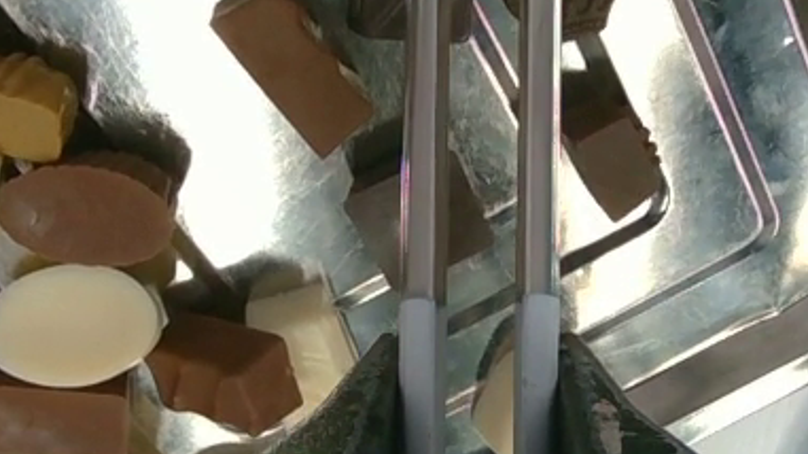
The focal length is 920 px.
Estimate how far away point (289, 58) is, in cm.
18.2
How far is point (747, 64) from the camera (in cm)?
22.1
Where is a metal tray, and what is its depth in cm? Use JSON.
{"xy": [766, 270], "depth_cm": 24.9}
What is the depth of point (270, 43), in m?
0.180
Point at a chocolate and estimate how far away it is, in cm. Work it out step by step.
Pixel: (268, 30)
Endpoints: (261, 86), (325, 43)
Size in pixels = √((325 - 261)² + (86 - 43)²) = 77 px
True size ≈ 1.5 cm
Distance = focal length · true size / size in pixels = 920 · 1.5 / 77 = 17.9 cm
